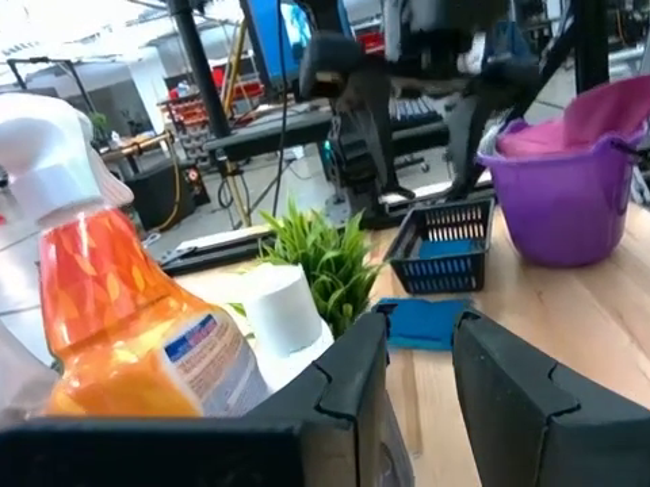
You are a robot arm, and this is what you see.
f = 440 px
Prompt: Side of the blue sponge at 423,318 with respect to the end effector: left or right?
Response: Hmm, right.

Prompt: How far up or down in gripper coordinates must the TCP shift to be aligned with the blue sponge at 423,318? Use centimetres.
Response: It's 15.2 cm down in the gripper's frame.

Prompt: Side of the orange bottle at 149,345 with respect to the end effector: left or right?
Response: Hmm, left.

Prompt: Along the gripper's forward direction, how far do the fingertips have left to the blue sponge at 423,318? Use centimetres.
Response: 27.8 cm more.

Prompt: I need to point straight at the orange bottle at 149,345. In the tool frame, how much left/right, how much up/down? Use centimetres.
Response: Go 10.6 cm left and 4.5 cm down.

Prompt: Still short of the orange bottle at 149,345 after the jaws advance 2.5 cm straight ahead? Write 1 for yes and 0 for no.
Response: 1

